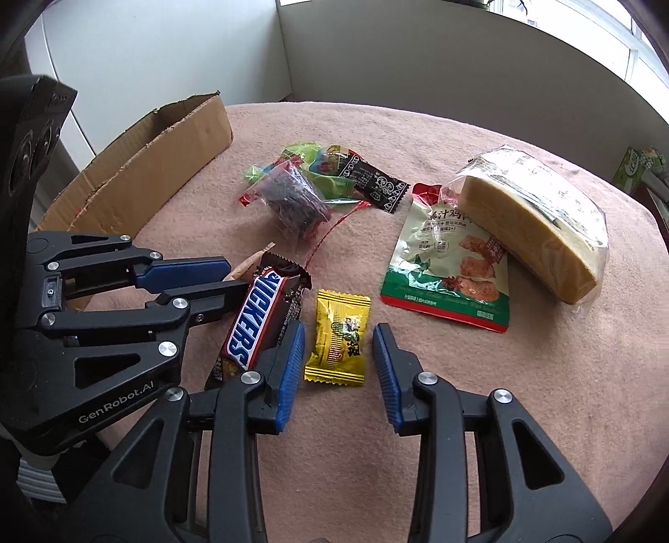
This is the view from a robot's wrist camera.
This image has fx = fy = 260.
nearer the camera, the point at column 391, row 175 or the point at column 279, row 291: point at column 279, row 291
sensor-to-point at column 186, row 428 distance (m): 0.054
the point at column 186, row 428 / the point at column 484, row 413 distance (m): 0.090
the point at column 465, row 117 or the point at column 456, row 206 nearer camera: point at column 456, row 206
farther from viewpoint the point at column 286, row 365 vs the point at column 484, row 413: point at column 286, row 365
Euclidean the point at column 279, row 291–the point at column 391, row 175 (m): 0.132
